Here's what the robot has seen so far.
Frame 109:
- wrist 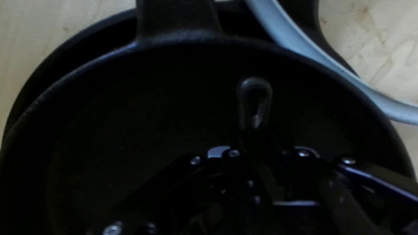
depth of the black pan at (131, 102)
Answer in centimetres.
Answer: 16.5
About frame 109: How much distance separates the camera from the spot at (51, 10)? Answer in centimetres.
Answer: 15.7
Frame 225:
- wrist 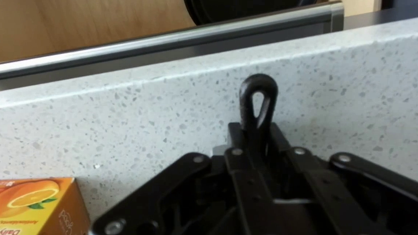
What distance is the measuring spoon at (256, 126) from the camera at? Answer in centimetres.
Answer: 15.2
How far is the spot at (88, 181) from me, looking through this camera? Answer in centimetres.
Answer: 19.1
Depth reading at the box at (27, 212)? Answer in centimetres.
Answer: 16.1
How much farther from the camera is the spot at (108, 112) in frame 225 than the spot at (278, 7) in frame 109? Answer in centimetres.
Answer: 2.6
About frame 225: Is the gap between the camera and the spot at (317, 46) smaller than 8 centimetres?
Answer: no
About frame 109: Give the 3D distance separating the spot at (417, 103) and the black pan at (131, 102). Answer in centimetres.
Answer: 19.7
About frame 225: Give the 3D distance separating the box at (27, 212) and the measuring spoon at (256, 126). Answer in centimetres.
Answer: 14.7
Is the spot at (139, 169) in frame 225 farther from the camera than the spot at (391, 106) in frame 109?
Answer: yes
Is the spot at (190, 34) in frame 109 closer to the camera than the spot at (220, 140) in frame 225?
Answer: yes
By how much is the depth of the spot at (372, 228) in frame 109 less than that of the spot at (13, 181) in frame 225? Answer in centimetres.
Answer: 11.1
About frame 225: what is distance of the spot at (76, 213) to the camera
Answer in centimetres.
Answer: 18.6
